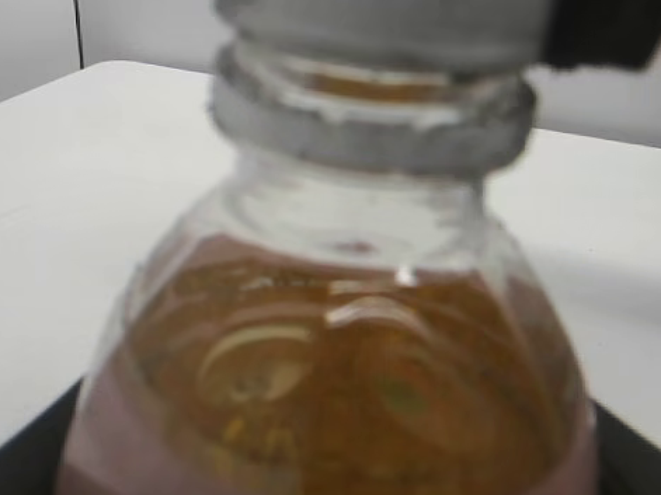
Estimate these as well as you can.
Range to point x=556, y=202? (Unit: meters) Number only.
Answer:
0.449
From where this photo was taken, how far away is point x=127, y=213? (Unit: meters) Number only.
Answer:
0.403
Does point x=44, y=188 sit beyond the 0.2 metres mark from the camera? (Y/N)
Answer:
Y
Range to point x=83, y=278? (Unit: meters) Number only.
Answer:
0.347
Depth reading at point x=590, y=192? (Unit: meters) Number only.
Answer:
0.465
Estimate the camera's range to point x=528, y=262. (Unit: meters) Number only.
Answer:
0.371
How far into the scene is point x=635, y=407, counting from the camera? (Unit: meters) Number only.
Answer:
0.297
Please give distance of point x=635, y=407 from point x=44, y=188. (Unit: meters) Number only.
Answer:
0.342
